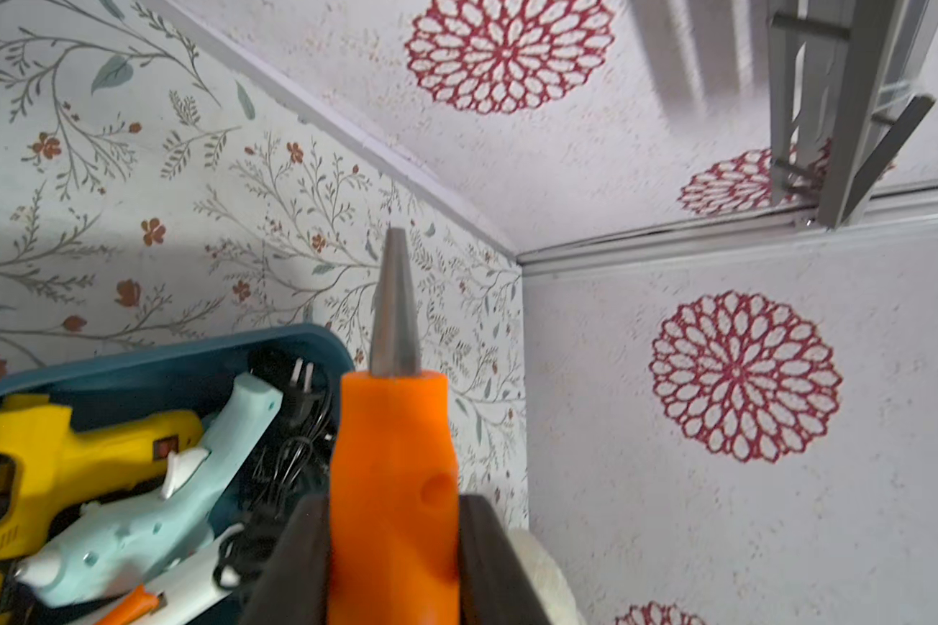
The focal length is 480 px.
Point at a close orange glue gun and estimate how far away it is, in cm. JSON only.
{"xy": [391, 493], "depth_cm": 7.6}
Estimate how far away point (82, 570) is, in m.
0.21
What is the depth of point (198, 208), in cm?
32.4
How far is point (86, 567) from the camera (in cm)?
20.7
